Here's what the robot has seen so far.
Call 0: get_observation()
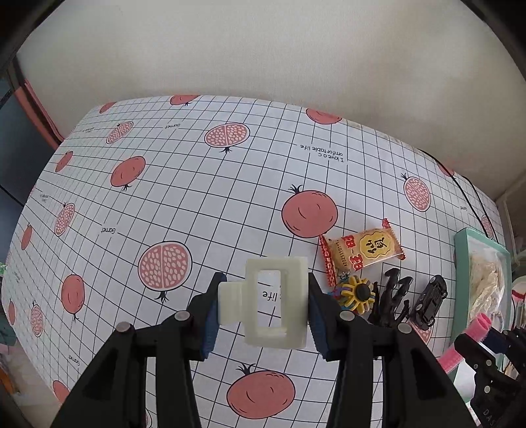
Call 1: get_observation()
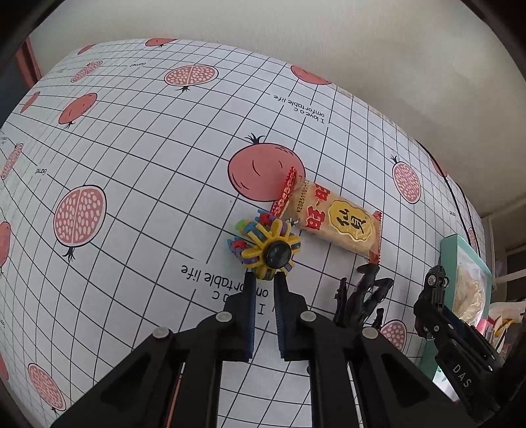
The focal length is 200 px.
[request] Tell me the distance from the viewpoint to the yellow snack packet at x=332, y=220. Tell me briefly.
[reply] It's roughly 5.7 inches from the lens.
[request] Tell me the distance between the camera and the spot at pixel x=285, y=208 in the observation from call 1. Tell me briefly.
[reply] The depth is 5.9 inches.
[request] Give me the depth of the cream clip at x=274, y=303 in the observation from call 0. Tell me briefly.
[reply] About 7.8 inches from the camera.
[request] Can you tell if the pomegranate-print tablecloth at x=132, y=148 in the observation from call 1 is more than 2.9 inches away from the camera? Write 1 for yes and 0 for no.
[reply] 1
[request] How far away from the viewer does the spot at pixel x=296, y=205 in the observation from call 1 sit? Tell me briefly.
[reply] Around 5.8 inches.
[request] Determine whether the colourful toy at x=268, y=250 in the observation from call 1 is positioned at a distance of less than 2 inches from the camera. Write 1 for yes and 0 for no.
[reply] 0
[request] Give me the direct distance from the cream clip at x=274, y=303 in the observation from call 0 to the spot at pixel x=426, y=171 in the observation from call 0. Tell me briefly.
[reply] The distance is about 14.1 inches.
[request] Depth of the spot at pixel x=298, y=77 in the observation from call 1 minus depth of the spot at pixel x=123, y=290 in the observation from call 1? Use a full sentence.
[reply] The spot at pixel x=298, y=77 in the observation from call 1 is farther by 4.4 inches.
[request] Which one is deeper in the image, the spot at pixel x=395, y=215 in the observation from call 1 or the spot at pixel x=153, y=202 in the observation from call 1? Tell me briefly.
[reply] the spot at pixel x=395, y=215 in the observation from call 1
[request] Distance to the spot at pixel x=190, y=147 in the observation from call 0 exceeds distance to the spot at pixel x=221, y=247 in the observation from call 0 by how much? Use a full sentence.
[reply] The spot at pixel x=190, y=147 in the observation from call 0 sits 2.5 inches further back.
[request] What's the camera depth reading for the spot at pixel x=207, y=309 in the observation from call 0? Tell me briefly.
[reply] Its depth is about 3.1 inches.
